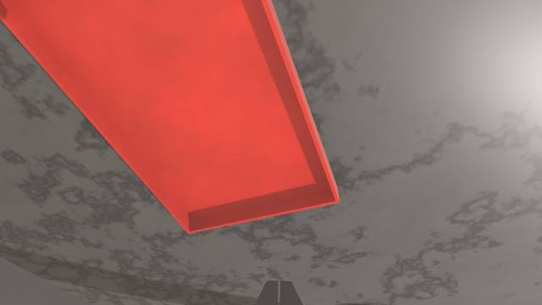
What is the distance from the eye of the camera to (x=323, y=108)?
244mm

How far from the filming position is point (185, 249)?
0.376 metres

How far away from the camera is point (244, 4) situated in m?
0.196

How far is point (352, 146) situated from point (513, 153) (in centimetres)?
13.2

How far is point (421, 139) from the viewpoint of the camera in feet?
0.849

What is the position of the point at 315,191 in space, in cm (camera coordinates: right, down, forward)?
(4.1, 3.7, 29.9)

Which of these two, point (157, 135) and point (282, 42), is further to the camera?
point (157, 135)

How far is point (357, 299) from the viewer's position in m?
0.435

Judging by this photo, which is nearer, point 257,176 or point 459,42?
point 459,42

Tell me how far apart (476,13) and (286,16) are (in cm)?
11.6

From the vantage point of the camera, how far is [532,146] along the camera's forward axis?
0.259 meters

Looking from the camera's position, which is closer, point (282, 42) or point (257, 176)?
point (282, 42)

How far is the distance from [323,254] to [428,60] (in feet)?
0.789

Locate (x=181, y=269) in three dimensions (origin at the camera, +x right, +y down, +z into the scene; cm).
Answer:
(-11.3, 14.8, 40.6)

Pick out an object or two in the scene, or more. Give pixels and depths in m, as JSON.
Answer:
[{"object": "tray", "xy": [188, 100], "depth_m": 0.242}]

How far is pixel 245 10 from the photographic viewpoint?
0.650 ft

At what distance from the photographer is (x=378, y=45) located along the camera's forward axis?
0.694ft

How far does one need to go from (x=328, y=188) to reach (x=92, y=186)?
8.94 inches
